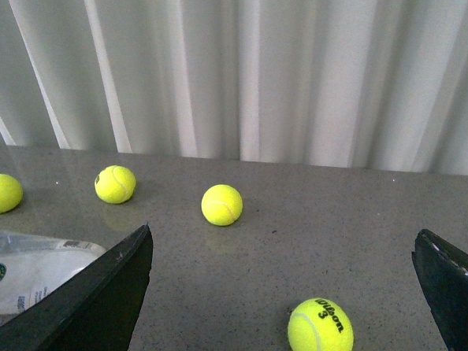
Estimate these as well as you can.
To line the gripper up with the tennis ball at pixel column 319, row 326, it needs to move 0.059 m right.
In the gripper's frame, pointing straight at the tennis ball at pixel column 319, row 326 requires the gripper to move down.
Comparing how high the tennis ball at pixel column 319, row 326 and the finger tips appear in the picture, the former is lower.
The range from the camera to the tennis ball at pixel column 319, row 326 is 0.312 m.
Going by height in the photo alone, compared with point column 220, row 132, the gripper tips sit lower.
